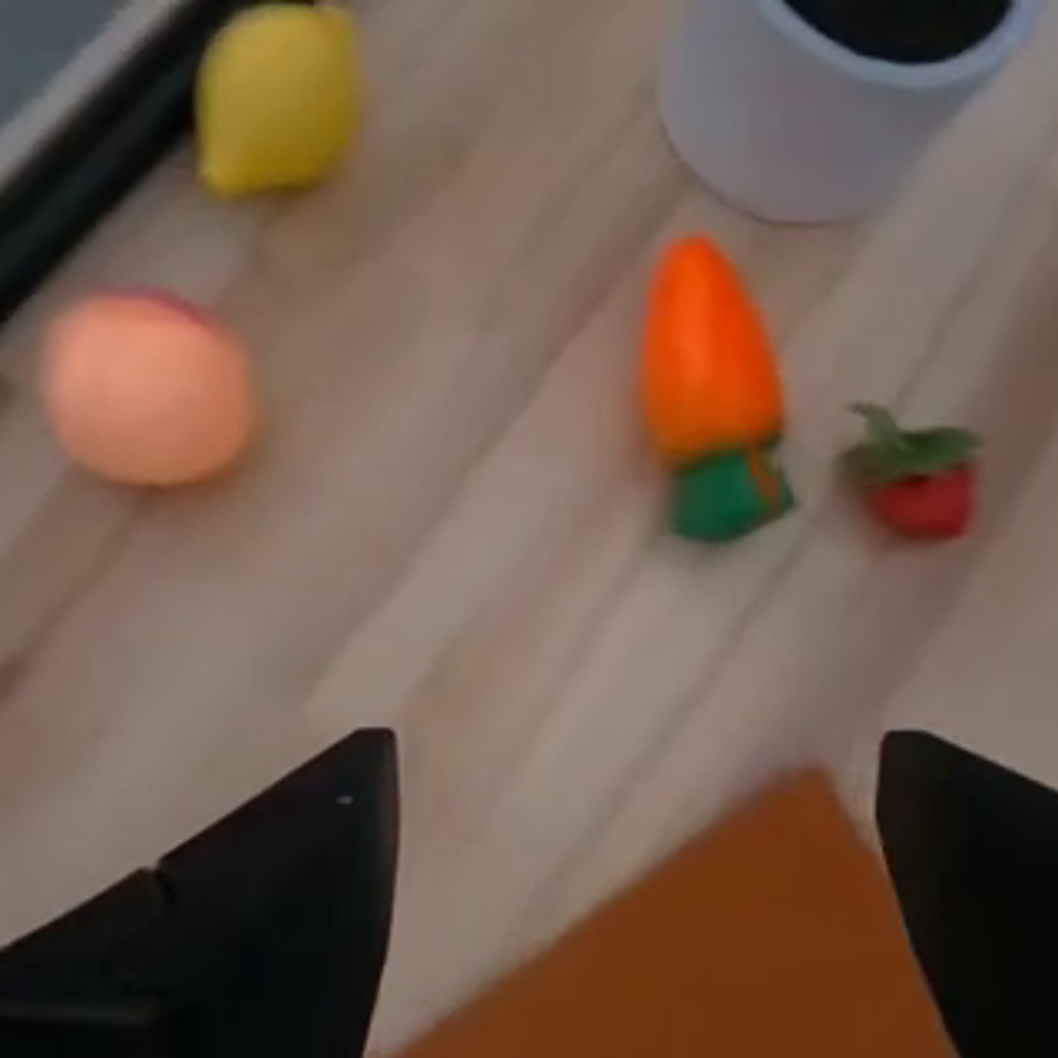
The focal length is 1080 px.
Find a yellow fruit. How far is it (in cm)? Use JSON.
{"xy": [279, 87], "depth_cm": 29.5}
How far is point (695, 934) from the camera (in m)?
0.301
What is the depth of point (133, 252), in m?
0.315
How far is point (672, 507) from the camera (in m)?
0.328
